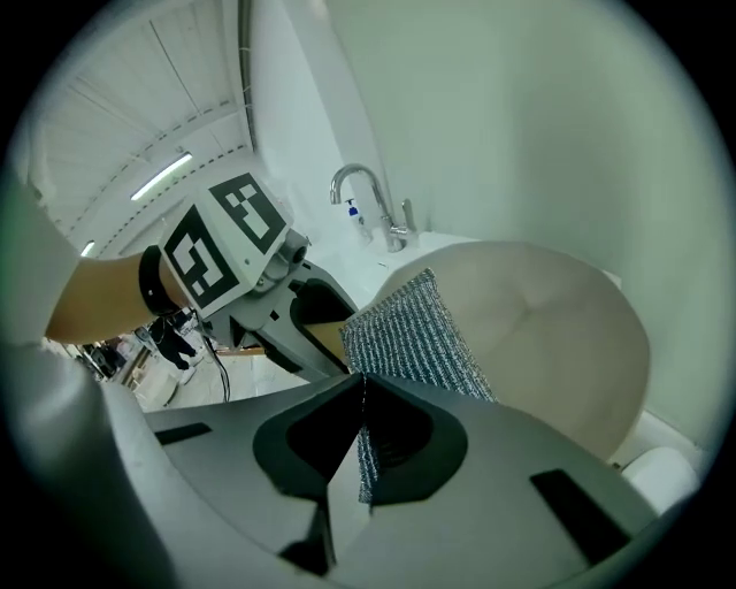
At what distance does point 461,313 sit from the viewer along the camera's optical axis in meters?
0.25

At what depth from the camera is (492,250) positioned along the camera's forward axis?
249 millimetres

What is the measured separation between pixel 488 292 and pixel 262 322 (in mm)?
313

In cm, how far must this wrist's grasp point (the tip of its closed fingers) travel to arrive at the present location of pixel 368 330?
3.7

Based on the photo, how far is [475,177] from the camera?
350 mm

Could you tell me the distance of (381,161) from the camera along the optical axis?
0.60 meters

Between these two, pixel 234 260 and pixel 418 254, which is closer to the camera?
pixel 234 260

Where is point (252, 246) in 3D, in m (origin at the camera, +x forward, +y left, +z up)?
(0.088, 0.066, 0.025)

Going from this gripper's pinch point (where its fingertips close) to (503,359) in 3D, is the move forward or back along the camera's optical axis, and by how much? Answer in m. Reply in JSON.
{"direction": "forward", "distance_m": 0.078}

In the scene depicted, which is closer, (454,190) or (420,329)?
(420,329)

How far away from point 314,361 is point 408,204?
0.40 meters

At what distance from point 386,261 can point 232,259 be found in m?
0.45

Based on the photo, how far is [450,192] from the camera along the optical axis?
435 mm

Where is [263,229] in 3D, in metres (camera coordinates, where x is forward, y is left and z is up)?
(0.102, 0.068, 0.040)

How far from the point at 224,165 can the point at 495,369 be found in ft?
15.78

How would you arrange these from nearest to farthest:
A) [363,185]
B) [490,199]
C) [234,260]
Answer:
[234,260]
[490,199]
[363,185]

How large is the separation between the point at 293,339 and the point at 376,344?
0.205ft

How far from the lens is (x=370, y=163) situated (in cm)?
59.8

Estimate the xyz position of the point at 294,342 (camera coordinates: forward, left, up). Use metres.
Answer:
(0.121, 0.054, -0.039)

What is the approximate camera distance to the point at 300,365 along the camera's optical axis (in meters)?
0.12

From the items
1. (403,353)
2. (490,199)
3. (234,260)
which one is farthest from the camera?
(490,199)

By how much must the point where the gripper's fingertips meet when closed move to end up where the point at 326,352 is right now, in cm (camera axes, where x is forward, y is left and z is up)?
(3.3, 2.8, 0.1)

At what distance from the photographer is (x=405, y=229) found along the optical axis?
0.43 m

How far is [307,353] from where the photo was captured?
4.93 inches

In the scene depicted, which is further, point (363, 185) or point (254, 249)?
point (363, 185)

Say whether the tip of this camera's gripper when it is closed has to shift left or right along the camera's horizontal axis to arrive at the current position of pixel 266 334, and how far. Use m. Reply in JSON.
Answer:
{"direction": "left", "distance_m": 0.062}

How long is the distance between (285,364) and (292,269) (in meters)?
0.08
